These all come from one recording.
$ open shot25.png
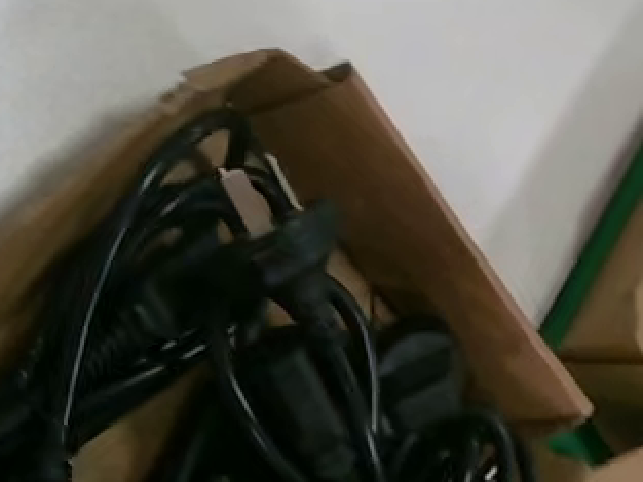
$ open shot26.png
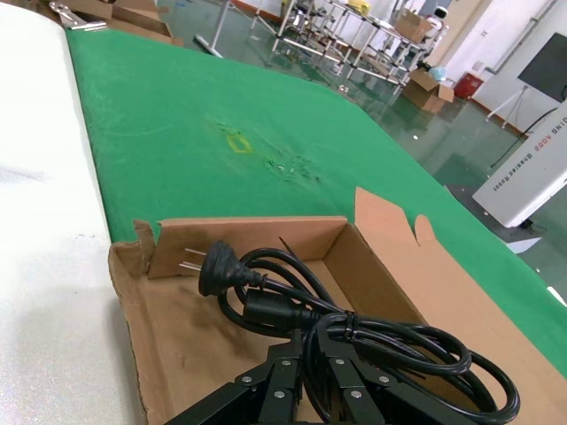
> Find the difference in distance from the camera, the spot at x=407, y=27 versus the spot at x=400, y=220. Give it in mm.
4056 mm
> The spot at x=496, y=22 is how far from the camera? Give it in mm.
5488 mm
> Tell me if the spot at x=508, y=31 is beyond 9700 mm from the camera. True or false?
false
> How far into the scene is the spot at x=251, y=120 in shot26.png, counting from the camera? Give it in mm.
516 mm
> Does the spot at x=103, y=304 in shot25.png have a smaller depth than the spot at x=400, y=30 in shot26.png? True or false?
true
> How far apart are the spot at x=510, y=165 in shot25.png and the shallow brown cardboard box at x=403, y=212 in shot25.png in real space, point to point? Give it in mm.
123 mm
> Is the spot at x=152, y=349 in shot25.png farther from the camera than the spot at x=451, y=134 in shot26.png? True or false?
false
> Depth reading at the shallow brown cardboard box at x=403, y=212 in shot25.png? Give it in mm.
277 mm
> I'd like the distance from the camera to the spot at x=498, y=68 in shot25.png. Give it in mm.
379 mm
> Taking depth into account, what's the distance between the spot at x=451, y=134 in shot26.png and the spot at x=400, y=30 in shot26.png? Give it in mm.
1537 mm
